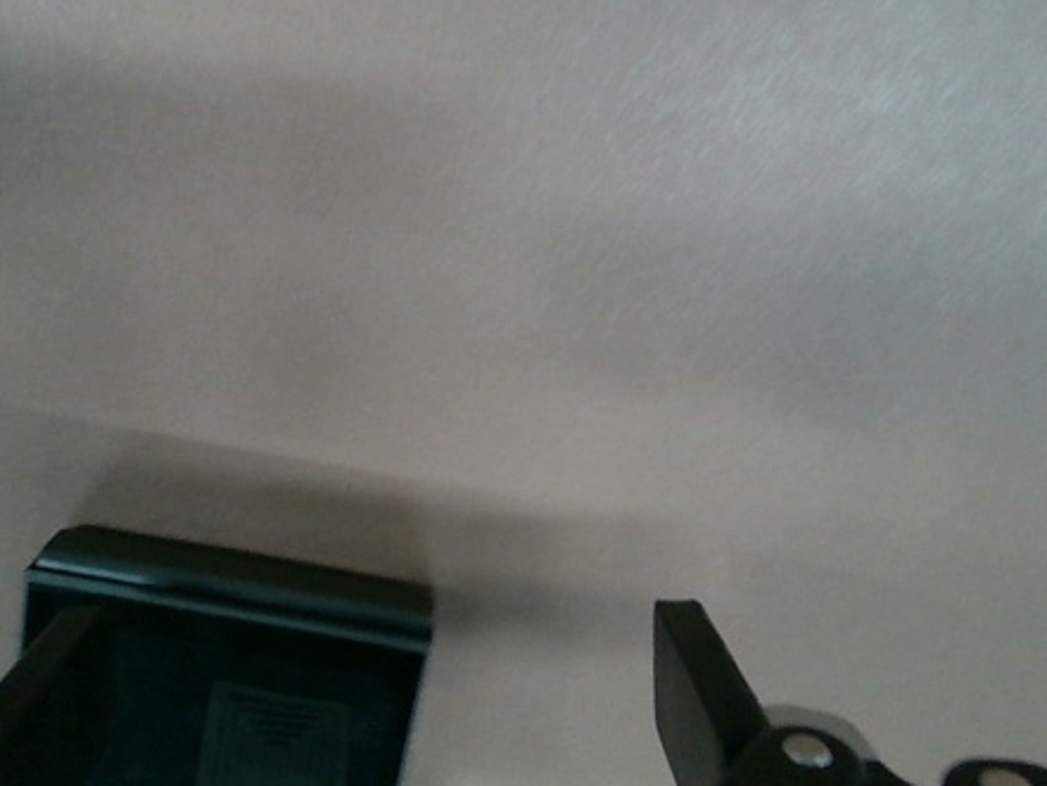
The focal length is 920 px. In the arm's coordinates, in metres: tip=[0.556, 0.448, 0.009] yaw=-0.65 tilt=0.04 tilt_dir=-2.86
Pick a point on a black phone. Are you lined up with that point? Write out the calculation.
Black phone: pixel (238, 701)
Spot straight below the gripper: (384, 620)
Gap right in the picture ~ -0.026 m
Gap up in the picture ~ -0.012 m
Picture right, in the arm's axes = (cos(yaw), sin(yaw)) = (cos(-0.65), sin(-0.65)) = (0.796, -0.605)
Picture up, in the arm's axes = (-sin(yaw), cos(yaw)) = (0.605, 0.796)
Move = gap right * picture right + gap up * picture up = -0.026 * (0.796, -0.605) + (-0.012) * (0.605, 0.796) = (-0.028, 0.006) m
New position = tip + move = (0.556, 0.448) + (-0.028, 0.006) = (0.528, 0.454) m
Distance to move = sqrt((-0.028)**2 + 0.006**2) = 0.029 m
Lined up (within 0.02 m)? 0.029 >= 0.02, so no
